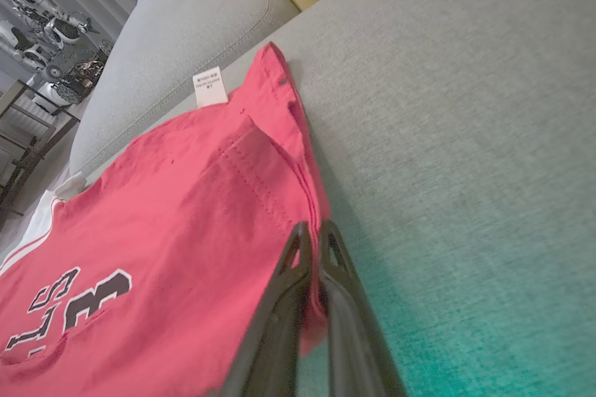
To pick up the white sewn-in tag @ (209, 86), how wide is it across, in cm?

Roughly 2.7 cm.

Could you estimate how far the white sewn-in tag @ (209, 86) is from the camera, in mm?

That's 247 mm.

